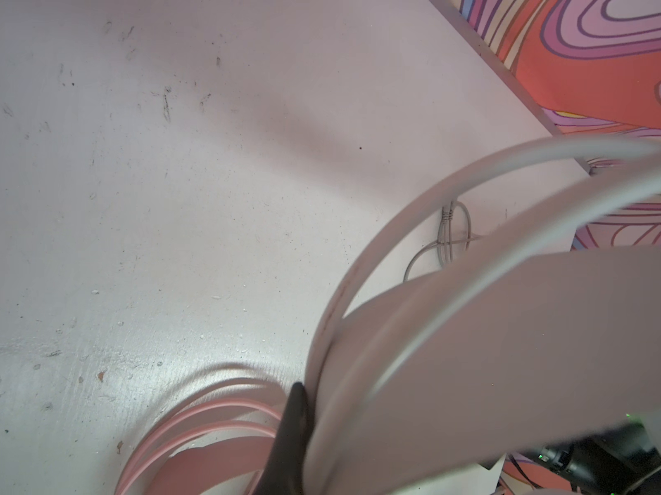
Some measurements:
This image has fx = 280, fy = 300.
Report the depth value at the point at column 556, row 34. 37 cm
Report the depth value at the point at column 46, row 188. 17 cm
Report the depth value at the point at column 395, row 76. 30 cm
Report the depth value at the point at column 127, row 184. 19 cm
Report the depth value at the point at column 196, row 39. 20 cm
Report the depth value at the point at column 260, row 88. 23 cm
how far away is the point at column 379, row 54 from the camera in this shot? 29 cm
